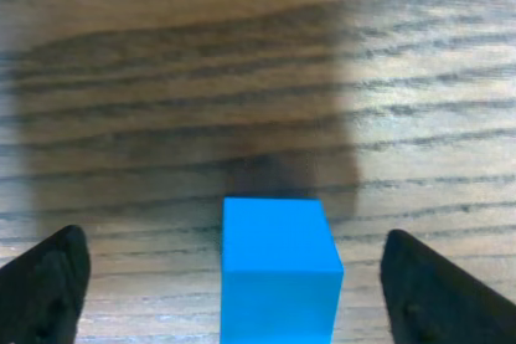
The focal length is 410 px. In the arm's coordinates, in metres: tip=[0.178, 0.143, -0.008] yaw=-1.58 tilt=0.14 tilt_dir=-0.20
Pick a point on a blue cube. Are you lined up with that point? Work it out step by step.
Blue cube: pixel (280, 268)
Where the gripper would land: (233, 250)
Offset right in the image ≈ 0.010 m
Offset up in the image ≈ 0.007 m (as if seen from straight overhead; perspective puts the point's pixel below the landing spot)
Image right, in the arm's axes = (cos(yaw), sin(yaw)) = (cos(-1.58), sin(-1.58)) = (-0.009, -1.000)
Image up, in the arm's axes = (-sin(yaw), cos(yaw)) = (1.000, -0.009)
Move = offset right × image right + offset up × image up = 0.010 × (-0.009, -1.000) + 0.007 × (1.000, -0.009) = (0.007, -0.010) m
New position = tip + move = (0.178, 0.143) + (0.007, -0.010) = (0.185, 0.133) m
Length of the move = √(0.007² + (-0.010)²) = 0.012 m
Lined up (within 0.02 m)? 0.012 < 0.02, so yes
